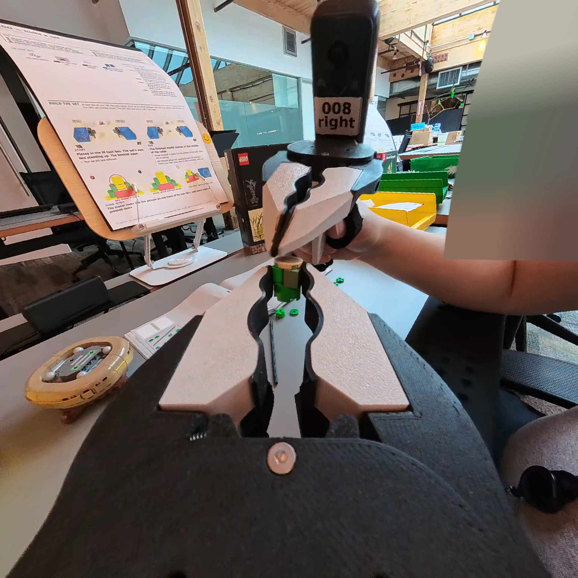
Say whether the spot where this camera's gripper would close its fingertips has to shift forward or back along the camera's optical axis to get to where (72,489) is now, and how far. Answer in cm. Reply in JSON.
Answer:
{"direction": "back", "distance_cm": 10.3}

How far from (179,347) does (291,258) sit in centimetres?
7.7

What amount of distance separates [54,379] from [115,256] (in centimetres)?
312.6

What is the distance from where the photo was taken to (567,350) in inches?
45.34

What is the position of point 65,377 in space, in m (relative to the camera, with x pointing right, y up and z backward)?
(-0.247, -0.098, -0.268)

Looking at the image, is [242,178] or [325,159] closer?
[325,159]

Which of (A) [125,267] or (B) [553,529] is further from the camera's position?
(A) [125,267]

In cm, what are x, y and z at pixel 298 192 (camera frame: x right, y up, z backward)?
(0.7, 6.8, -17.0)

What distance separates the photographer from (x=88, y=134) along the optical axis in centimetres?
45.4

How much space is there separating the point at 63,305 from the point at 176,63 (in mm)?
4981

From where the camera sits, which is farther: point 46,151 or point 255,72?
point 255,72

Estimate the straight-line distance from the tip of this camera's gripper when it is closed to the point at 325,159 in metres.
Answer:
0.100

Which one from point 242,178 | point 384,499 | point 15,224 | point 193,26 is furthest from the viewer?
point 193,26

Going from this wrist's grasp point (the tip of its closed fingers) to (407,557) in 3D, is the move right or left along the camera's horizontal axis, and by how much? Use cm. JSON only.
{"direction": "right", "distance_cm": 1.9}

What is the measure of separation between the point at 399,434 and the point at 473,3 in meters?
6.871

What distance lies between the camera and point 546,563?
17.2cm

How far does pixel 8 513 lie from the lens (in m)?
0.208

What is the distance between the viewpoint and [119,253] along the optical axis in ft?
8.490

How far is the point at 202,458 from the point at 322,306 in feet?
0.211

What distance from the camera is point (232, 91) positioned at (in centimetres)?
450.7

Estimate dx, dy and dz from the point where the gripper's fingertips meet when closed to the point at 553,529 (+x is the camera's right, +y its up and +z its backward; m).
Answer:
(0.196, -0.192, -0.026)

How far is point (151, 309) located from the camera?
1.573 feet

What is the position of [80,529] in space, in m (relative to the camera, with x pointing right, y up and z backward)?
(-0.036, -0.041, -0.042)

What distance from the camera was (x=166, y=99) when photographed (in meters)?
0.556

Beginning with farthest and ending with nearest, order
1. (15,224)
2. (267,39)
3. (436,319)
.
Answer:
1. (267,39)
2. (15,224)
3. (436,319)

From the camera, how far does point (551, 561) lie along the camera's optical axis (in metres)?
0.171

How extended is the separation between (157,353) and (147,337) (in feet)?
1.241
